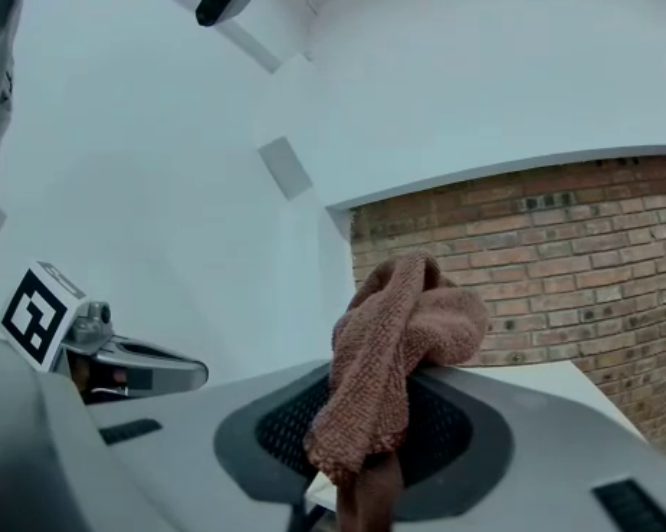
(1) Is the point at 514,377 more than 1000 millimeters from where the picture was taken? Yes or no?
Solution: no
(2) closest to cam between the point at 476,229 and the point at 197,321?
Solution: the point at 197,321
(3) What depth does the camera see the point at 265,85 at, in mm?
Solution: 873 millimeters
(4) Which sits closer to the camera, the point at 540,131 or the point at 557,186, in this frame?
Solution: the point at 540,131
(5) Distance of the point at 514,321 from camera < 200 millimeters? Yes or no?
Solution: no
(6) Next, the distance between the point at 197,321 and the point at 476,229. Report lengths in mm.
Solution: 966 millimeters
